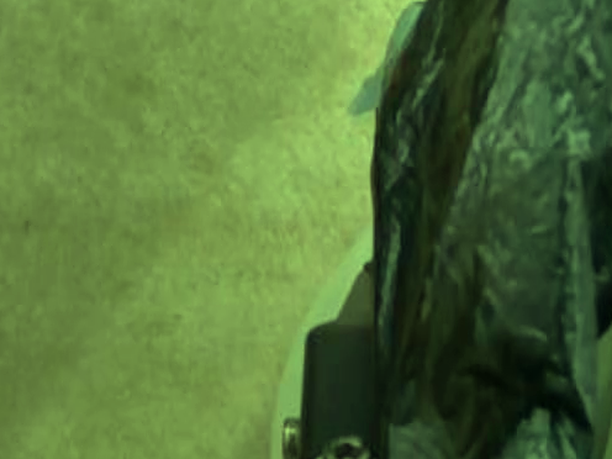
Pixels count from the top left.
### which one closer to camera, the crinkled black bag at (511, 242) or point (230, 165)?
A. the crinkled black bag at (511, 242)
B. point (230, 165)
A. the crinkled black bag at (511, 242)

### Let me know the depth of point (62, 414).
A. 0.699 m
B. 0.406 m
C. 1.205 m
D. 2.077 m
B. 0.406 m

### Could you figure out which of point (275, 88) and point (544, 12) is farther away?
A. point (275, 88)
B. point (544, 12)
A. point (275, 88)

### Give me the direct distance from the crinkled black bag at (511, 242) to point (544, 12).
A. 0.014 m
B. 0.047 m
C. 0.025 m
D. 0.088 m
C. 0.025 m

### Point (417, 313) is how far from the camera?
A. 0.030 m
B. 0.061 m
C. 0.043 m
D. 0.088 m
D. 0.088 m

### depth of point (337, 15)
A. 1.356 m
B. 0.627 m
B. 0.627 m

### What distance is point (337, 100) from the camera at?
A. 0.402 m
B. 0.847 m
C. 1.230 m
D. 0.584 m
D. 0.584 m

